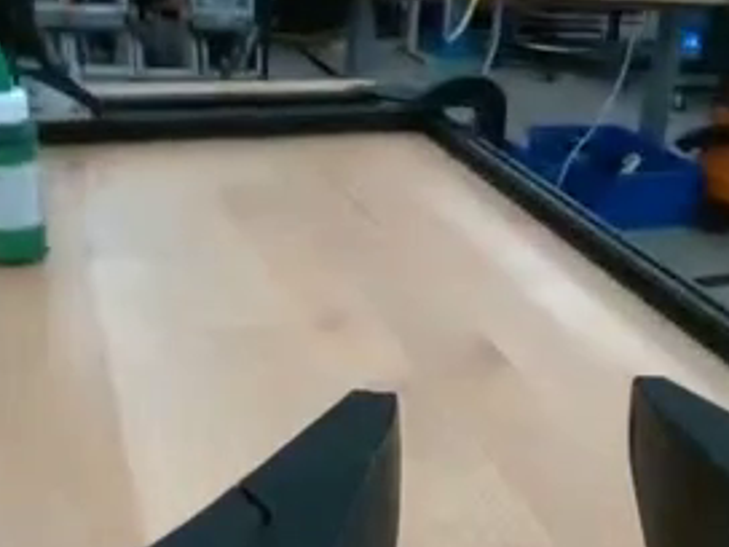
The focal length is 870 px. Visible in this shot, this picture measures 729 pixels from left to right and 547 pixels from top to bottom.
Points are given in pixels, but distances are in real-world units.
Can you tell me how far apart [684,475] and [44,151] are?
26.27 inches

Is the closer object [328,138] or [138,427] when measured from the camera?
[138,427]

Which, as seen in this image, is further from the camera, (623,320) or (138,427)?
(623,320)

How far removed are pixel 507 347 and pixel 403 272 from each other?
9.8 cm

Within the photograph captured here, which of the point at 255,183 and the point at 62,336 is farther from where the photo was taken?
the point at 255,183

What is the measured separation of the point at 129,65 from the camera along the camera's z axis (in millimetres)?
2248

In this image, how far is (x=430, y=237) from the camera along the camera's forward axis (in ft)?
1.88

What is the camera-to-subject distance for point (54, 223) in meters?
0.56

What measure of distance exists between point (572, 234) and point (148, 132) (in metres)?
0.36

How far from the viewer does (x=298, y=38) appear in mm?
3437

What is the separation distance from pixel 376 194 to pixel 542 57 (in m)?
3.26

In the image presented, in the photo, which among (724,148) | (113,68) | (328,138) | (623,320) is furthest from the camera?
(724,148)

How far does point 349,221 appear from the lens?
0.59m

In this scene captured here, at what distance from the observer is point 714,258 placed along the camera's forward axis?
252.3 cm

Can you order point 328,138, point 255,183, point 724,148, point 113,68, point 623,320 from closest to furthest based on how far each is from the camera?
point 623,320, point 255,183, point 328,138, point 113,68, point 724,148

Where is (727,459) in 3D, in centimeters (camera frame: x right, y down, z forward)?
(3.3, 1.7, 7.7)

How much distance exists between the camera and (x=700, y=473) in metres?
0.08

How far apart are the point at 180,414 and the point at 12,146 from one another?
19.2 centimetres

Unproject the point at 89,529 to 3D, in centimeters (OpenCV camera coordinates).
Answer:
(-9.6, 9.0, 31.4)

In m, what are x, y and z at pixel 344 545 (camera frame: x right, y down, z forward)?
(-0.001, 0.021, 0.068)

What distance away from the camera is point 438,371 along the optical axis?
1.378 ft

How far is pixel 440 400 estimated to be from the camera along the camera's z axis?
398 millimetres

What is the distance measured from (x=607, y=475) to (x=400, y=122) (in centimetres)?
48.4
